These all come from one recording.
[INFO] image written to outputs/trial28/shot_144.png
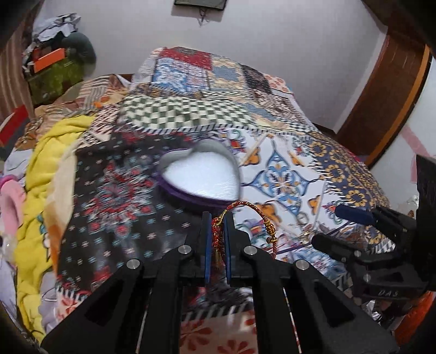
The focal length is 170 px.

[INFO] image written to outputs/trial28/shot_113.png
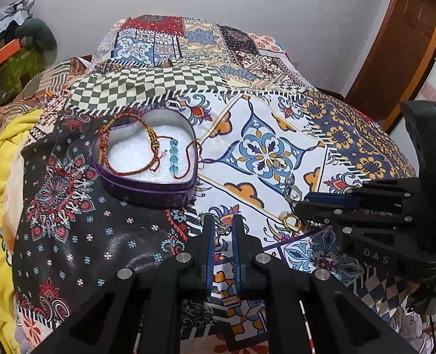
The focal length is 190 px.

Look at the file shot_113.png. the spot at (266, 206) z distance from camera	17.9cm
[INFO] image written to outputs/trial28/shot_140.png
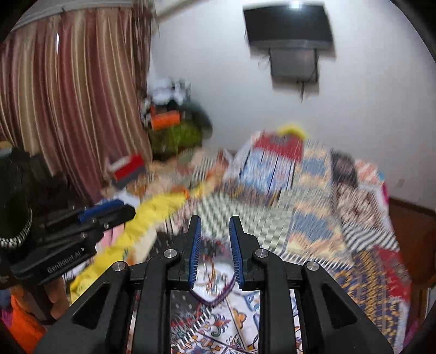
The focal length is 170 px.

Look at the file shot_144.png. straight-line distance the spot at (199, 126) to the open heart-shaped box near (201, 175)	10.9cm
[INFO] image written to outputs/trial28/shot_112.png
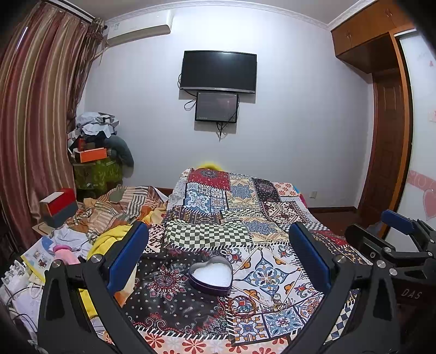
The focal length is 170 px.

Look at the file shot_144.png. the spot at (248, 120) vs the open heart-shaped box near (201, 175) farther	the spot at (248, 120)
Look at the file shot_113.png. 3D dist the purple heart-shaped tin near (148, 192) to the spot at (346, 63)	238.5cm
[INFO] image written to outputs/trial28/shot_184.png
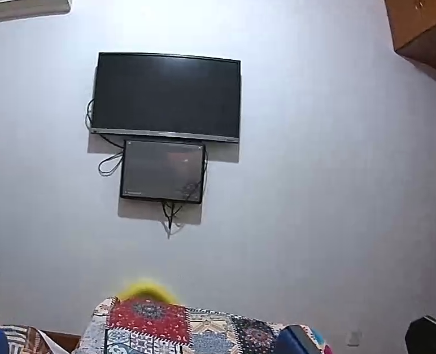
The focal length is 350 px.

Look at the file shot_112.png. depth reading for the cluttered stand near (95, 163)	123.6cm
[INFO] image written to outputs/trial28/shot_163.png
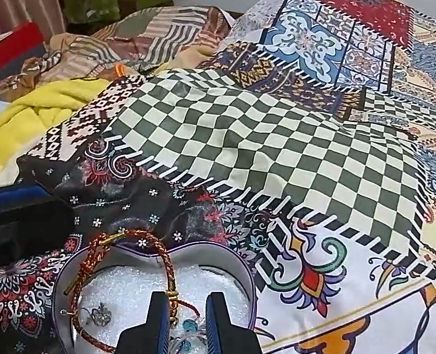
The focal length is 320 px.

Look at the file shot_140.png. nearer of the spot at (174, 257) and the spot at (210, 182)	the spot at (174, 257)
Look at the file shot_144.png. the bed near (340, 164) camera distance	27.6cm
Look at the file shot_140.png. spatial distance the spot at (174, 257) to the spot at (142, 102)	215.1cm
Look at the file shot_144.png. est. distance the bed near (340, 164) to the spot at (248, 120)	21.0cm
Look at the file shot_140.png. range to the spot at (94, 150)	139.8cm
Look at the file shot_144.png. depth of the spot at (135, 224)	15.0cm
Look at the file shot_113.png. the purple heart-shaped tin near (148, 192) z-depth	14.1cm
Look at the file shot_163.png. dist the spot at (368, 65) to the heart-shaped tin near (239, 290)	47.1cm
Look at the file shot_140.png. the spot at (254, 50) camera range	113.1cm
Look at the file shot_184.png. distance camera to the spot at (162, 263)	169.3cm
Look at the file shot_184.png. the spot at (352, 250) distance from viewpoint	185.9cm
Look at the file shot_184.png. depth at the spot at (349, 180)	188.1cm
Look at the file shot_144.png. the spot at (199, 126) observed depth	26.8cm
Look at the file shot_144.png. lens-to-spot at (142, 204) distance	16.8cm
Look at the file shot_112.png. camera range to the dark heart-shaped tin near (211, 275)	32.3cm
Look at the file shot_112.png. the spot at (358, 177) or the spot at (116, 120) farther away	the spot at (358, 177)
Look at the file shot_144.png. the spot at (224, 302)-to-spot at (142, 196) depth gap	5.4cm
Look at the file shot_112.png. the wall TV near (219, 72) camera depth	138.8cm
